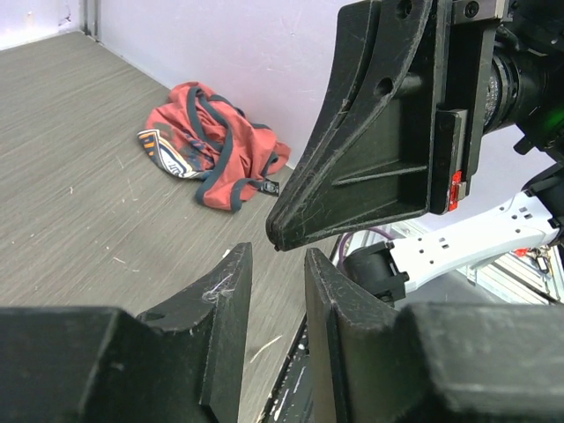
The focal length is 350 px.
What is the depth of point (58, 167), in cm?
51.7
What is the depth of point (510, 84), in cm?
18.5
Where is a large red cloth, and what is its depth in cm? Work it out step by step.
Position in the image: (196, 137)
Edge pixels: (152, 110), (267, 186)
Size in pixels = √((267 − 152)² + (186 − 110)²) = 138 px
Physical size ≈ 24.9 cm
Distance = focal length × physical size / size in pixels = 350 × 24.9 / 138 = 63.2 cm
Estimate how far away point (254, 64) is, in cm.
69.8
